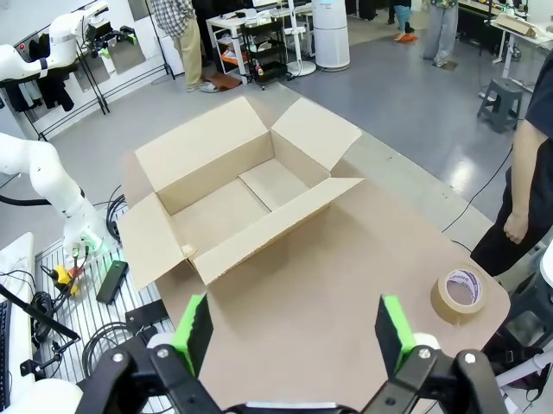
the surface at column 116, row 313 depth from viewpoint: 0.79 metres.
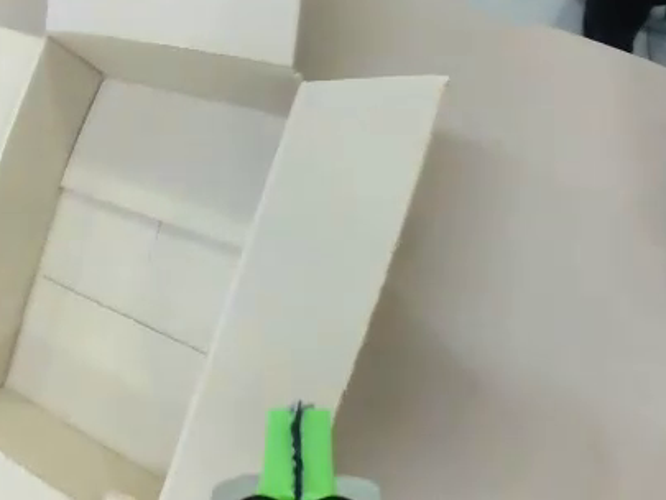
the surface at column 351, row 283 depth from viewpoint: 0.31 metres.
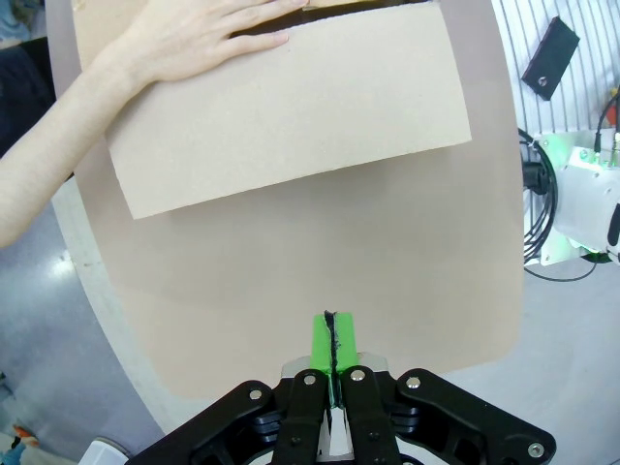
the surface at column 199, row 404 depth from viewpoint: 1.75 metres.
